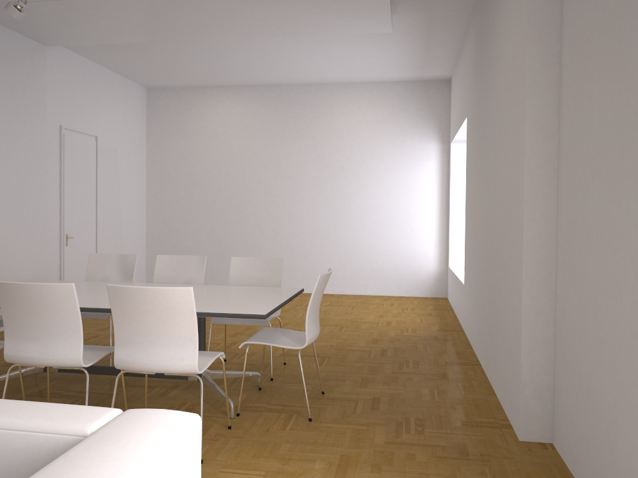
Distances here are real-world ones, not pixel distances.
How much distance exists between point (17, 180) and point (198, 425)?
6013 millimetres

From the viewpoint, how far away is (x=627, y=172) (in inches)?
84.7

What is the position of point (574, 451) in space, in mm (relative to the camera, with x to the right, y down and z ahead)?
(1283, 1128, 2777)

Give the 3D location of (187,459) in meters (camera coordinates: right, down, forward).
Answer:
(-0.28, 0.49, 1.16)

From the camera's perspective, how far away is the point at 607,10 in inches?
94.2

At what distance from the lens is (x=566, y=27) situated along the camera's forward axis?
3.03m

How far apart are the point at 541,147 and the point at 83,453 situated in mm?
2875

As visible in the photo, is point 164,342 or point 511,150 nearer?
point 164,342

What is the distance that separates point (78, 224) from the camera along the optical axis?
767 cm

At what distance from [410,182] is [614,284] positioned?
22.2 ft

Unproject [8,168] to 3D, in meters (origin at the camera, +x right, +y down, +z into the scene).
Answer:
(-3.43, -0.65, 6.10)

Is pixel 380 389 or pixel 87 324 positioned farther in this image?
pixel 87 324

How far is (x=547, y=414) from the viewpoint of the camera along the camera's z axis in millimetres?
3185

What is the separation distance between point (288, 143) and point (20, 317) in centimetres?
663

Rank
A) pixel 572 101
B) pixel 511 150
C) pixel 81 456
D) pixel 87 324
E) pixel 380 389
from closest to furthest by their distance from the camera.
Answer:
1. pixel 81 456
2. pixel 572 101
3. pixel 511 150
4. pixel 380 389
5. pixel 87 324

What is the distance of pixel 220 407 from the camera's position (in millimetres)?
3718

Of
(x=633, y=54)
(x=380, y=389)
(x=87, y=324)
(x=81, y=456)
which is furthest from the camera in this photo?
(x=87, y=324)

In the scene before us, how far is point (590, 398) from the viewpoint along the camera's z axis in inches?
99.9

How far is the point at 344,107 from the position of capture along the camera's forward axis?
911 cm

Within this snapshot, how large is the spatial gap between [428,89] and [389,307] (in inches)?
141

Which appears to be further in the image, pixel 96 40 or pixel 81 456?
pixel 96 40

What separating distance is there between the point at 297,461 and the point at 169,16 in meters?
4.58

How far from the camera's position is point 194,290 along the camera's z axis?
4.19 metres
